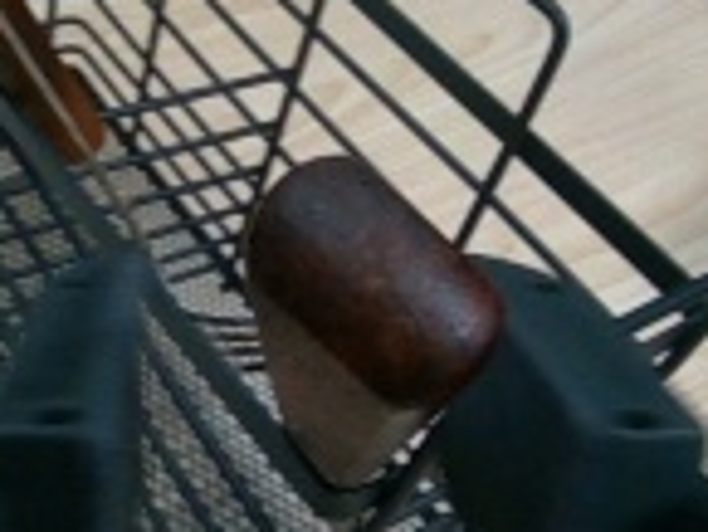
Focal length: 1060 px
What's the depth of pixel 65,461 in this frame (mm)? 72
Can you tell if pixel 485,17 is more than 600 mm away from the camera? nope
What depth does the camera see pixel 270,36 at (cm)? 42.3
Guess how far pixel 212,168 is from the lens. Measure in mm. 356
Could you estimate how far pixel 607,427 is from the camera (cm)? 7.8
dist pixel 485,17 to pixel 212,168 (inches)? 6.8
